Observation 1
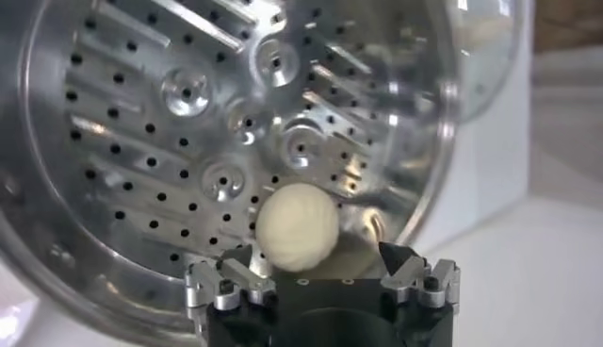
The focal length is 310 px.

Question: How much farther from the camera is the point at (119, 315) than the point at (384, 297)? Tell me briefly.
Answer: 30 millimetres more distance.

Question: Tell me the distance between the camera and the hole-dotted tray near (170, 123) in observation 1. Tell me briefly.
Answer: 225 millimetres from the camera.

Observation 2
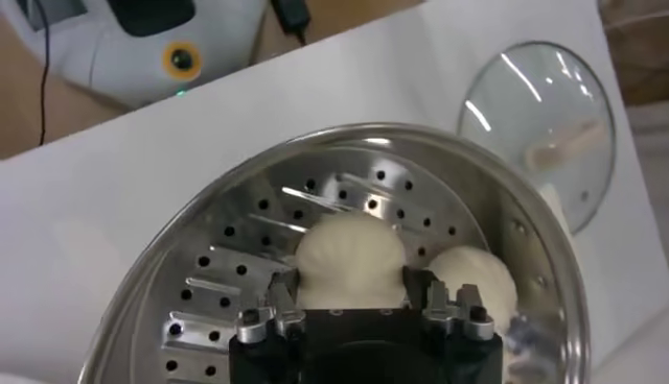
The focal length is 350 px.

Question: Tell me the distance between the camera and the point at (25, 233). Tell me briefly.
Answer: Roughly 312 millimetres from the viewpoint.

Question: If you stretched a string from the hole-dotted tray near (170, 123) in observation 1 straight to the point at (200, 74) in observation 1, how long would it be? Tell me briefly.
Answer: Approximately 41 millimetres.

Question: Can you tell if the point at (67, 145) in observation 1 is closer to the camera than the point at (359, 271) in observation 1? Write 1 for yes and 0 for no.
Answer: 1

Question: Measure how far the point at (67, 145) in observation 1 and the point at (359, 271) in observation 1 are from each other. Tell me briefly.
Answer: It comes to 242 millimetres.

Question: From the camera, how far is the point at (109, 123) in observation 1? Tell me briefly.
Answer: I'd say 210 millimetres.

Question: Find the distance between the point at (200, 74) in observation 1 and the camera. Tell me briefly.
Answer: Approximately 225 millimetres.

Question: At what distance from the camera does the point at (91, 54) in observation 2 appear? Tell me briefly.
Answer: About 755 millimetres.

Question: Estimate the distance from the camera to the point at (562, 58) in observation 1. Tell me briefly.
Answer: 1127 millimetres, roughly.

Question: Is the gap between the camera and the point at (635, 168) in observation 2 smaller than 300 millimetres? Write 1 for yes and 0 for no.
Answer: 0

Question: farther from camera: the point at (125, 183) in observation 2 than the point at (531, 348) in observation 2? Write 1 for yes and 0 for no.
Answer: 1

